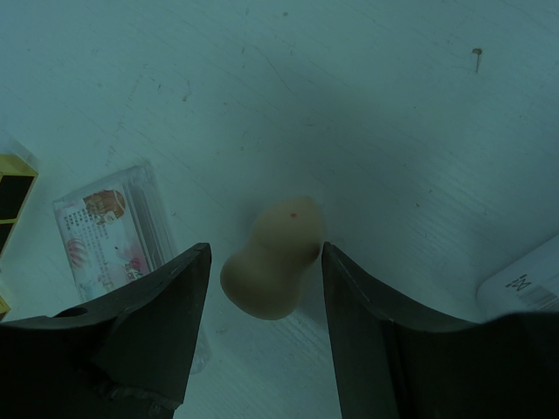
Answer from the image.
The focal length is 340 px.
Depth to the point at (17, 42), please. 21.7 centimeters
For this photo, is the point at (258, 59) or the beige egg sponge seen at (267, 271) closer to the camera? the beige egg sponge seen at (267, 271)
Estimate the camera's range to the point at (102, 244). 19.0 centimeters
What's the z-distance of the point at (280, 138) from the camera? 17.0 centimeters
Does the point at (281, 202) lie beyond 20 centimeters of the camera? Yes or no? no
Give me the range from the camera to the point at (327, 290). 13.8 centimeters
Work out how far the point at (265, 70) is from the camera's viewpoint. 17.0 centimeters
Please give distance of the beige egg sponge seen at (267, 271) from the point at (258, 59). 10.6 centimeters
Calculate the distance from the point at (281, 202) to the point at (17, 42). 20.7 centimeters
